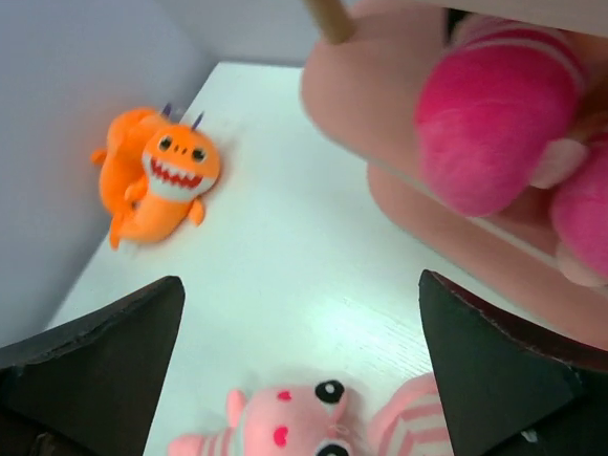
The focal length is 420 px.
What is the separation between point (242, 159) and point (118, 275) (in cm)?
28.6

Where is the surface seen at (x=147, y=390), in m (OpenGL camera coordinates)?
(-0.044, -0.046, -0.117)

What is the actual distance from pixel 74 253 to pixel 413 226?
635 mm

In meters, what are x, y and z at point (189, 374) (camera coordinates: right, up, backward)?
(-0.149, -0.190, -0.538)

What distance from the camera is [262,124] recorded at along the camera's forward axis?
68.2cm

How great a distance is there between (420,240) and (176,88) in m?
0.608

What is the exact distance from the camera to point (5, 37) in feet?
2.014

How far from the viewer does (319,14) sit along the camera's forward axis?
0.350m

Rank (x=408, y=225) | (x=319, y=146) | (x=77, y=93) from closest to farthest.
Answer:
(x=408, y=225), (x=319, y=146), (x=77, y=93)

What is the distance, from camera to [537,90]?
15.1 centimetres

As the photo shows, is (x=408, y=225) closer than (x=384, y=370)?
No

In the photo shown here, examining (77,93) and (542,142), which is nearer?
(542,142)

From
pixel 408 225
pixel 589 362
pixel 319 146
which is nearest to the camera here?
pixel 589 362

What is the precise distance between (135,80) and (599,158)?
2.568ft

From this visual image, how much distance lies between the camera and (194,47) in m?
0.830

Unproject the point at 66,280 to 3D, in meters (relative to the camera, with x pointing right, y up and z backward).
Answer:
(-0.440, -0.097, -0.773)

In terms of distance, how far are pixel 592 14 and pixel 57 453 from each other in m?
0.148

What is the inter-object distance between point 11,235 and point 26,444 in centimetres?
75.7

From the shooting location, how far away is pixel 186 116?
803 mm

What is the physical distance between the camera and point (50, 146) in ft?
2.281

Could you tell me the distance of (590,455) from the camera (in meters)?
0.060

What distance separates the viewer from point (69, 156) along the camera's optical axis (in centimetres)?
72.1

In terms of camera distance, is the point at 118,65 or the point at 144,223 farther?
the point at 118,65
